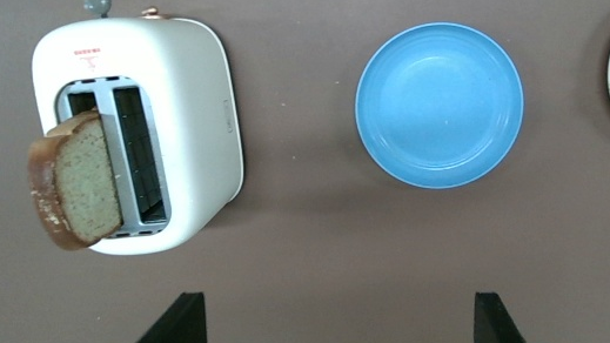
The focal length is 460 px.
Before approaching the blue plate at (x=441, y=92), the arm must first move ten centimetres to the right and seven centimetres up.
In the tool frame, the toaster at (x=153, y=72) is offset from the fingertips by eighteen centimetres to the left, nine centimetres up and twenty-four centimetres forward.
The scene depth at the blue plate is fifty-five centimetres.
